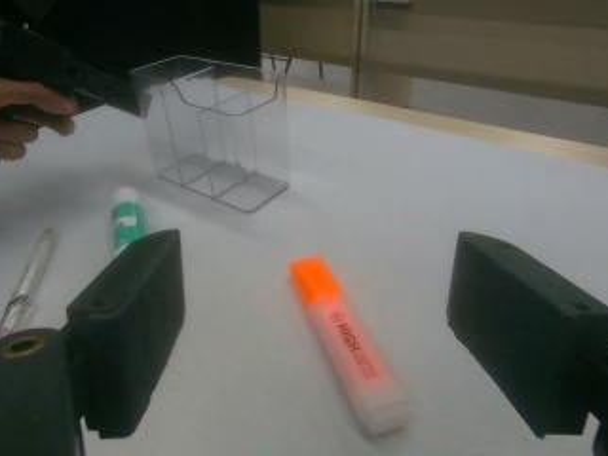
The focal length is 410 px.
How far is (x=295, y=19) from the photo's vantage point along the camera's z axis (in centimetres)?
188.5

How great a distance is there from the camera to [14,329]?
0.786 feet

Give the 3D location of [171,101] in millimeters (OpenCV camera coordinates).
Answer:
(-108, -104, 332)

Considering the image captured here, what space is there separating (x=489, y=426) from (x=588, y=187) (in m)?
0.268

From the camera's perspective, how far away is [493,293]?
0.280 ft

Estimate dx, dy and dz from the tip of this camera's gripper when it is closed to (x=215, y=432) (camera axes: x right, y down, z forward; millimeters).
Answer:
(-45, 92, 83)

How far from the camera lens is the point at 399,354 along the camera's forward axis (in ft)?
0.763

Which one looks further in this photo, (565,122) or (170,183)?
(565,122)

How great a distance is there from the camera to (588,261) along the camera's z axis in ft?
0.962

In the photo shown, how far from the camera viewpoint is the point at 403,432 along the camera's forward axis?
0.646 ft

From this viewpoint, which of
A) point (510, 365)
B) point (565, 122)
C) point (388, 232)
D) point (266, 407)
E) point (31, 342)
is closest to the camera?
point (31, 342)

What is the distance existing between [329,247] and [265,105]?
0.119 m

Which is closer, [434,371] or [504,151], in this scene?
[434,371]

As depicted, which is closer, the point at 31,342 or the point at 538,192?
the point at 31,342

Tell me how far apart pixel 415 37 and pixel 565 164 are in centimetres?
144.3

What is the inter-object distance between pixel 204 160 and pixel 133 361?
299 millimetres

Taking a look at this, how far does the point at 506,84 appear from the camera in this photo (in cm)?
156.6

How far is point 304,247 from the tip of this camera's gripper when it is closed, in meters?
0.197

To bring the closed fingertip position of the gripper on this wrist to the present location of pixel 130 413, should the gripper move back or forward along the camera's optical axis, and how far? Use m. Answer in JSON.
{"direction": "back", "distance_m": 0.045}

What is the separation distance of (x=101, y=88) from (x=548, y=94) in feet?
5.271

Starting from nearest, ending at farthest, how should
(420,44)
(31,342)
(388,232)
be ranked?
(31,342)
(388,232)
(420,44)

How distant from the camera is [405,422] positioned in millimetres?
195

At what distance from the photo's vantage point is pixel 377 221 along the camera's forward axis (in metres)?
0.335

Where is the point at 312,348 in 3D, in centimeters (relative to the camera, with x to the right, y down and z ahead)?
(0.4, 6.9, 23.6)

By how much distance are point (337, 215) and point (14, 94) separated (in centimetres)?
26.3

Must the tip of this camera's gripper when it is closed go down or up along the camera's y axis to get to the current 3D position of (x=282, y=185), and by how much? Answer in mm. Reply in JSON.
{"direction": "up", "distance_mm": 44}

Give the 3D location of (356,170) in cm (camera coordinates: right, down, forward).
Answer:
(5.0, -5.6, 40.3)
